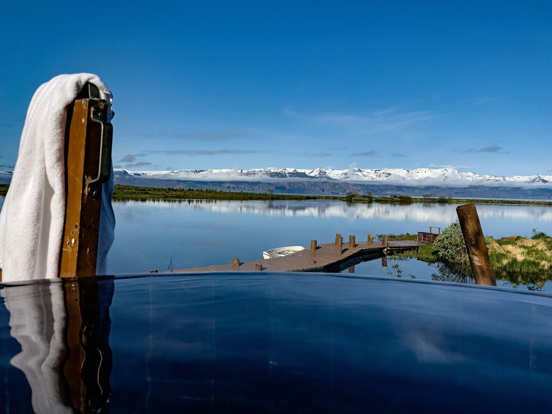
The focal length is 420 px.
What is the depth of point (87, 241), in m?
1.976
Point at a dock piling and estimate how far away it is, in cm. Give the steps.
Position in the image: (475, 245)
Edge pixels: (464, 204), (487, 285)
Span in the image = √((487 - 464)² + (285 - 204)²) = 84 px
Actual span ≈ 60.0 cm
Depth = focal length · actual span / span in the image = 420 · 60.0 / 84 = 300.0 cm
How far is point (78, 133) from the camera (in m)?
1.973
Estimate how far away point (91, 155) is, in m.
1.964
